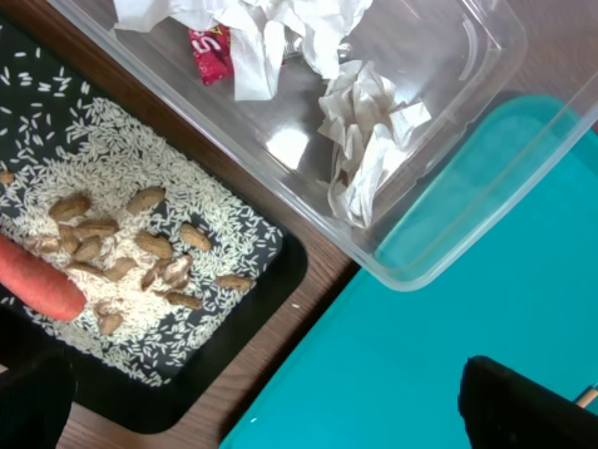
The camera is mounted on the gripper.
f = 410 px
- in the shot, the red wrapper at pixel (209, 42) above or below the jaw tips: above
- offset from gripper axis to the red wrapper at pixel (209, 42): 0.032 meters to the left and 0.065 meters up
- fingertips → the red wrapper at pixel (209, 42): 0.190 meters
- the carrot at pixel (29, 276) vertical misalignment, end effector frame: 0.075 meters down
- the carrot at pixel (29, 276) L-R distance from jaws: 0.158 meters to the left
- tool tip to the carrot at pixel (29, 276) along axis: 0.155 meters
